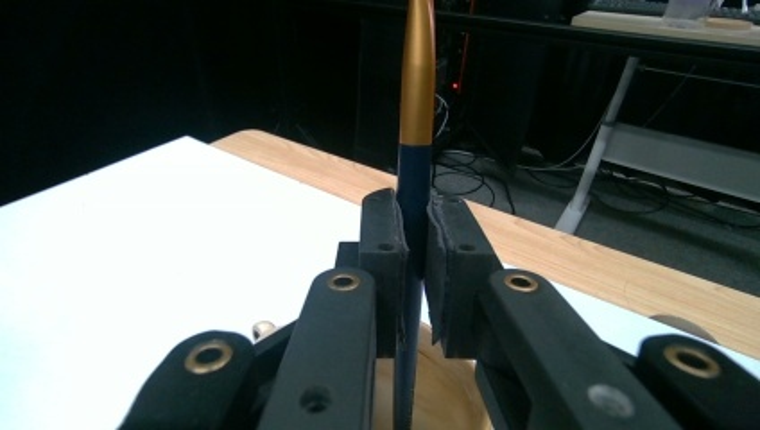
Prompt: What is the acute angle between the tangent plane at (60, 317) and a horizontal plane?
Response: 0 deg.

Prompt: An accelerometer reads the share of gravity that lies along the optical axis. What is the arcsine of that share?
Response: 35 deg.

